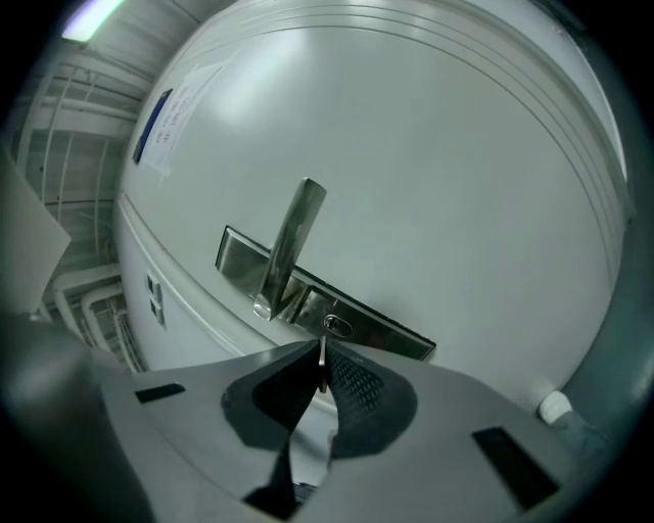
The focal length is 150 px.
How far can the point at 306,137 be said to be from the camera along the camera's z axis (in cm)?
15.6

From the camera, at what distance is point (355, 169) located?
151 millimetres

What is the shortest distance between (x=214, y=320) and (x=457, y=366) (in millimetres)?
426

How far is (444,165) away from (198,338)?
60.8 centimetres

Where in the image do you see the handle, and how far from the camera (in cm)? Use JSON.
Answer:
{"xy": [290, 244], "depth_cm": 11.5}

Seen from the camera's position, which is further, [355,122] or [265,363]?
[355,122]

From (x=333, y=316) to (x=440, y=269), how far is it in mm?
132

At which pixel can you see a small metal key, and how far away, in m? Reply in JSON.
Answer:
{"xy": [322, 365], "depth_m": 0.095}

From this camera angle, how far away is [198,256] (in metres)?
0.223

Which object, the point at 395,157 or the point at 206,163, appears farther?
the point at 206,163

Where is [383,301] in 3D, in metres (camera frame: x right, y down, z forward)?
(0.064, 0.043, 0.167)

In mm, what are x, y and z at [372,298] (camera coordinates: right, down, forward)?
(51, 40, 170)

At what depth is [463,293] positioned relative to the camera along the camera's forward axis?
14.5 cm

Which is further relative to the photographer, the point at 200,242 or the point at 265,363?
the point at 200,242

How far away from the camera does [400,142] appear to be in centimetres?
13.5

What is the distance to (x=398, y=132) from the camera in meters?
0.133

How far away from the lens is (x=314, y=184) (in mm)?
102

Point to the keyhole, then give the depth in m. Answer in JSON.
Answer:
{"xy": [334, 327], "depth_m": 0.177}

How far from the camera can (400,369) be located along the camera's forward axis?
6.0cm

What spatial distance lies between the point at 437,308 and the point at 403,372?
136mm
